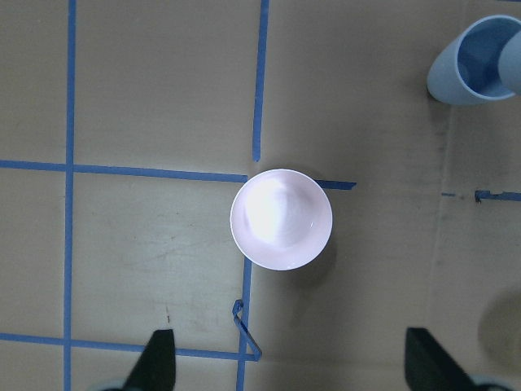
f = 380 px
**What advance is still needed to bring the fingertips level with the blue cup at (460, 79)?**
~0.214 m

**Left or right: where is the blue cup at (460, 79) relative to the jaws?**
right

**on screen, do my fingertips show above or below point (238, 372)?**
above

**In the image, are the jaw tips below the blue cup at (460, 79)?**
yes

